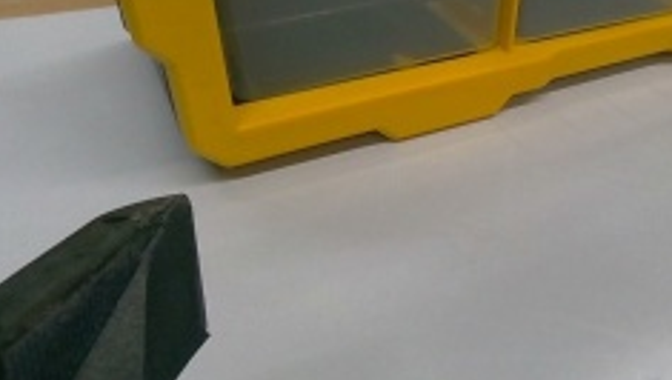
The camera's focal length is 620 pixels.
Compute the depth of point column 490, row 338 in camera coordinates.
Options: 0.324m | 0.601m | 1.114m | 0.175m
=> 0.175m
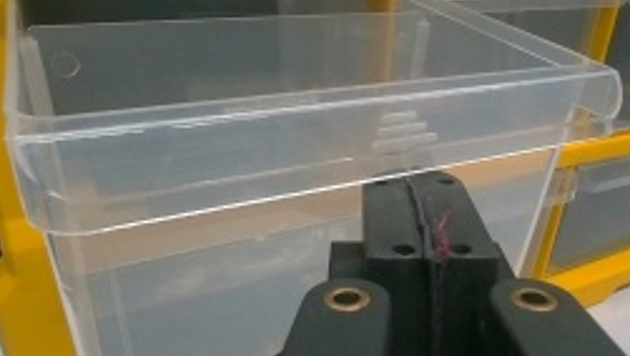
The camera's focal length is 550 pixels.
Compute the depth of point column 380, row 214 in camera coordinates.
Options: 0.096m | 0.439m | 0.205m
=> 0.096m
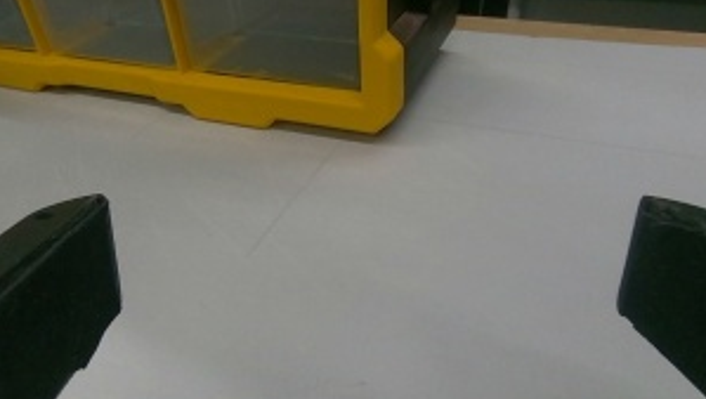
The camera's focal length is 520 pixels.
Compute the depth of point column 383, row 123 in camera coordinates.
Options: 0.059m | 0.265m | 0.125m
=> 0.265m
